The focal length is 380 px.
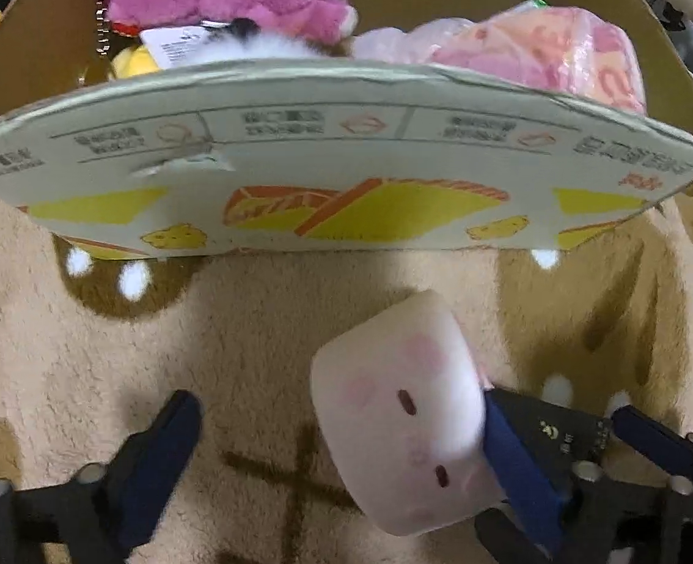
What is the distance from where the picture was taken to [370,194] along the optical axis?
0.355ft

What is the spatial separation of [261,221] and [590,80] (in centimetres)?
11.5

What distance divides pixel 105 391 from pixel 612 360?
0.827 ft

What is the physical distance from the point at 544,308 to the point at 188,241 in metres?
0.164

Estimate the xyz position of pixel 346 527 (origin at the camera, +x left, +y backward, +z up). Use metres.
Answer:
(-0.001, -0.133, -0.102)

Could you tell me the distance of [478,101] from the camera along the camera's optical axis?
0.210 feet

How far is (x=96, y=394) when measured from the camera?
5.43 inches

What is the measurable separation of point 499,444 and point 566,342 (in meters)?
0.109

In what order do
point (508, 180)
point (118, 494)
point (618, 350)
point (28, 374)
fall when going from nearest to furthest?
1. point (118, 494)
2. point (508, 180)
3. point (28, 374)
4. point (618, 350)

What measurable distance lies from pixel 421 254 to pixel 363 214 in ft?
0.175

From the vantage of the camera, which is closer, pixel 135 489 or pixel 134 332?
pixel 135 489

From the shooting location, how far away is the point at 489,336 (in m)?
0.161

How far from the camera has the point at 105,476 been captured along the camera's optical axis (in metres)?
0.063

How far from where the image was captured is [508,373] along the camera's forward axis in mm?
157

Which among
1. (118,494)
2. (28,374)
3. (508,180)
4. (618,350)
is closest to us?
(118,494)

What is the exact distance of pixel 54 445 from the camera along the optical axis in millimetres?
127

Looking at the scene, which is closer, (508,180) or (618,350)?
(508,180)

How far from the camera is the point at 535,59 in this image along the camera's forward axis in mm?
89

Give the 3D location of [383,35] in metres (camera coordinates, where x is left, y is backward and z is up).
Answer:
(-0.015, -0.129, 0.100)

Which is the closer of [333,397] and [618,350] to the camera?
[333,397]

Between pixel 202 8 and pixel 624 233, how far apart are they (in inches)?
9.79

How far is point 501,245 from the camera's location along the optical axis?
16.4 centimetres

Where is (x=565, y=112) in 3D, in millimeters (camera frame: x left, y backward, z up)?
(-47, -64, 36)
